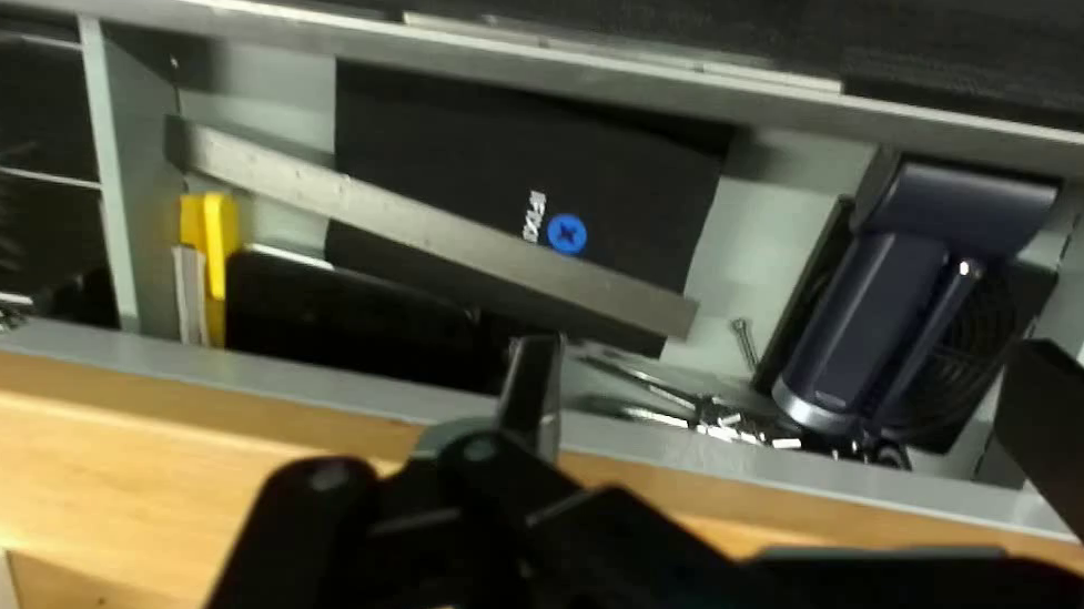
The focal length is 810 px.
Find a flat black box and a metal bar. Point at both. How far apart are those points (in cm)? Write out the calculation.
Flat black box: at (610, 152), depth ≈ 43.4 cm
Metal bar: at (433, 229), depth ≈ 45.3 cm
Difference in the image plane ≈ 10.7 cm
Depth difference = 45.3 - 43.4 = 1.9 cm
Distance = √(difference in the image plane² + depth difference²) = √(10.7² + 1.9²) = 10.9 cm
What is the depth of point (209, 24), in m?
0.369
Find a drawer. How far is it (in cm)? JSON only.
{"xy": [782, 207], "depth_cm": 46.3}
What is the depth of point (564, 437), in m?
0.416
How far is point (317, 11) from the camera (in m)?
0.372
